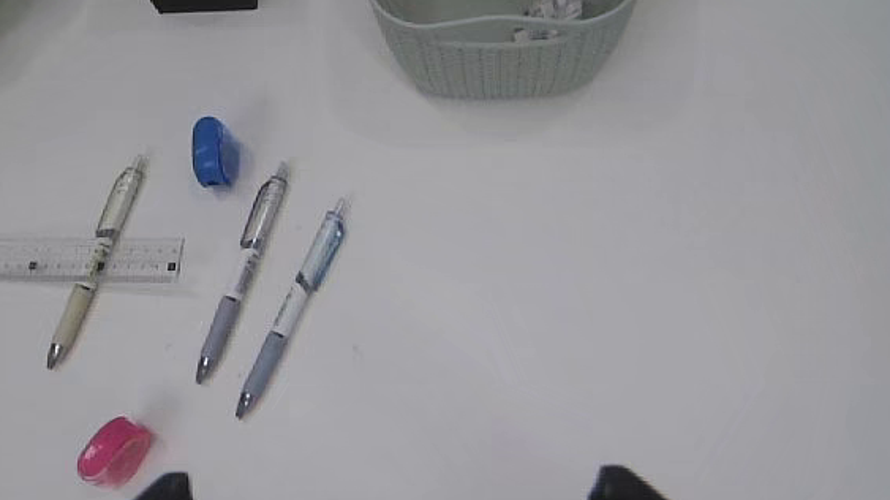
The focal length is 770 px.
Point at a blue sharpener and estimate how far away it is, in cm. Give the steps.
Position in the image: (214, 152)
Edge pixels: (215, 117), (215, 189)
Span in the image = 189 - 117 = 72 px
Real span ~ 4.4 cm
Depth = focal length * real span / span in the image = 770 * 4.4 / 72 = 47.1 cm
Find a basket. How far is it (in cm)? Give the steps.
Position in the image: (501, 45)
Edge pixels: (384, 39), (618, 39)
Span in the image = 618 - 384 = 234 px
Real span ~ 13.1 cm
Depth = focal length * real span / span in the image = 770 * 13.1 / 234 = 43.1 cm
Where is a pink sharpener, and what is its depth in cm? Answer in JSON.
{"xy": [116, 451], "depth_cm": 44.2}
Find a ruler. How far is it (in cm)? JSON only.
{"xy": [71, 260], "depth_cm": 50.2}
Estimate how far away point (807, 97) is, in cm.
46.9
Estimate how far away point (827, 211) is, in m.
0.451
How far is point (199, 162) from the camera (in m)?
0.479
